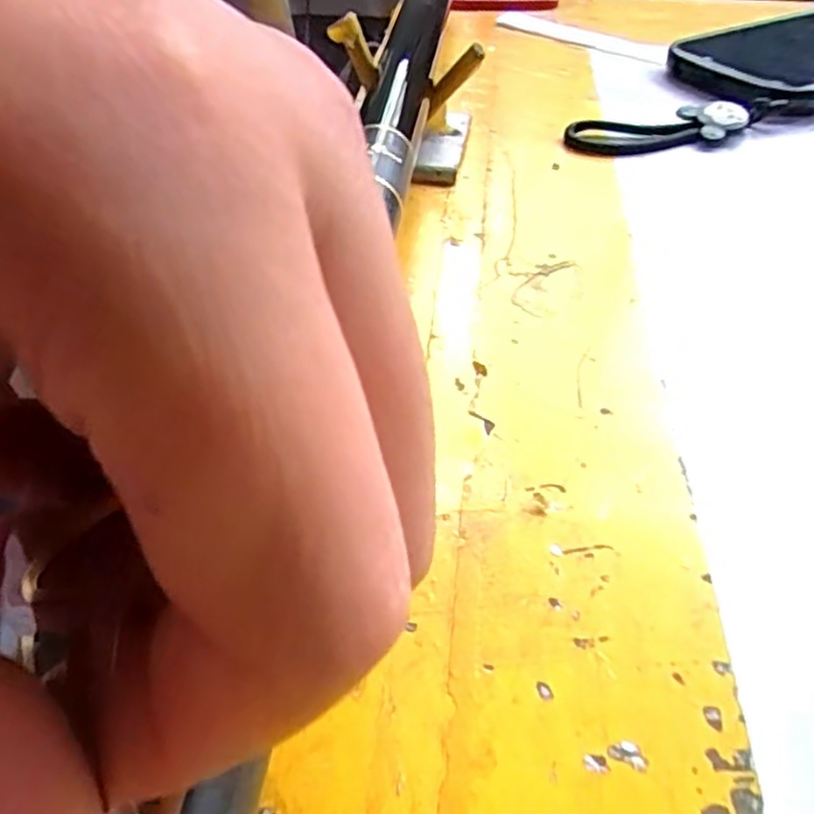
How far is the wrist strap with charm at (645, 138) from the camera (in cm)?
27.8
